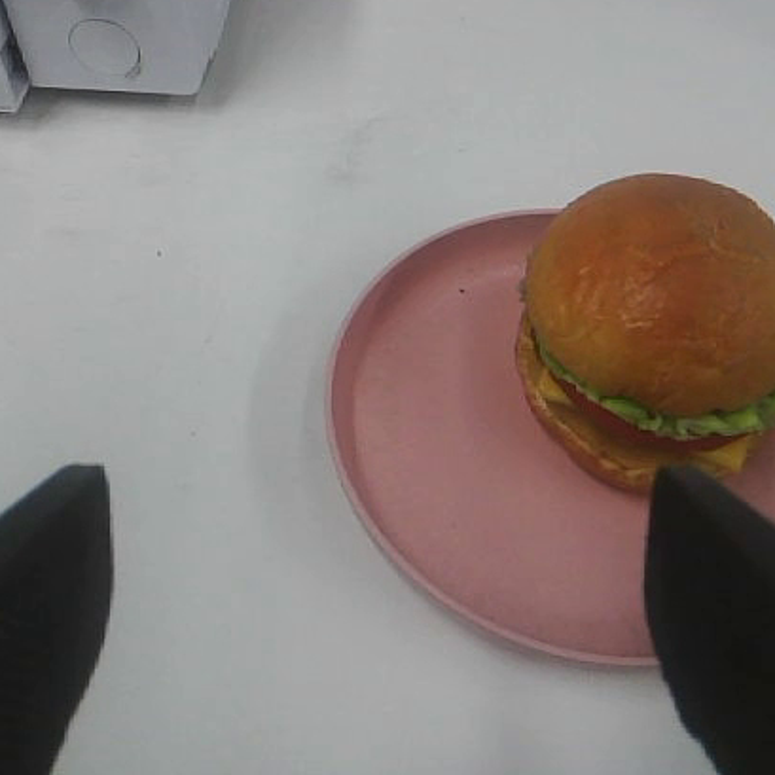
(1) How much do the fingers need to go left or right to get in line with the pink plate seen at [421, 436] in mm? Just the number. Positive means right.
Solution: +21
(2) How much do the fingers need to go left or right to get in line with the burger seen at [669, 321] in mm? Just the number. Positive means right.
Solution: +99
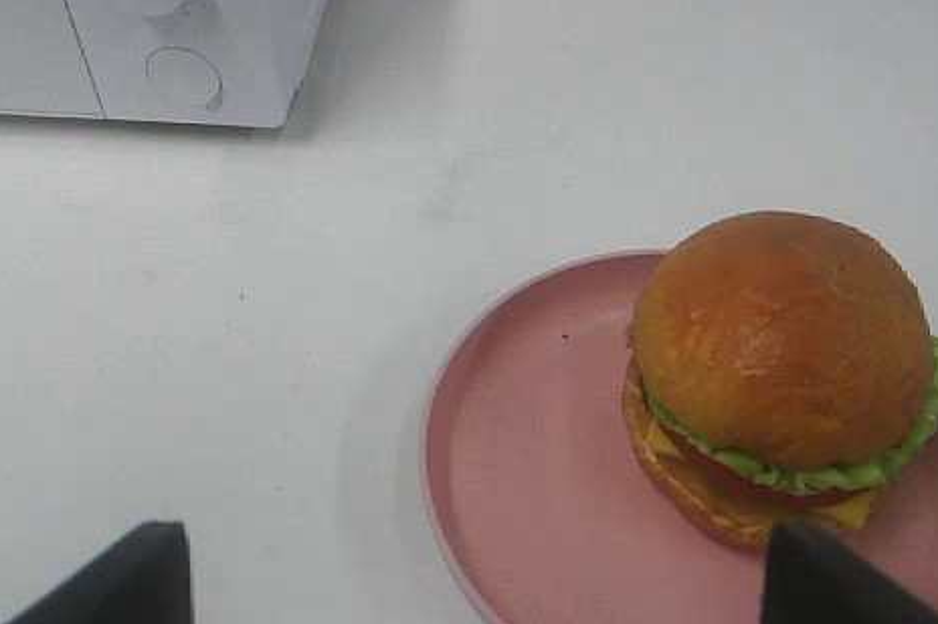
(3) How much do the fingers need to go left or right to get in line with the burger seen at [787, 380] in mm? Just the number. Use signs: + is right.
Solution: +99
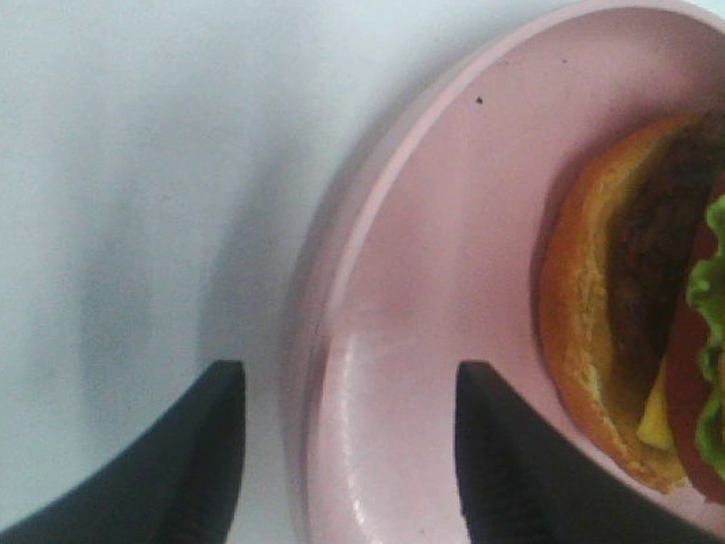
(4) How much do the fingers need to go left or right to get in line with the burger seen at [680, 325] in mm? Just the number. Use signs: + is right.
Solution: +75
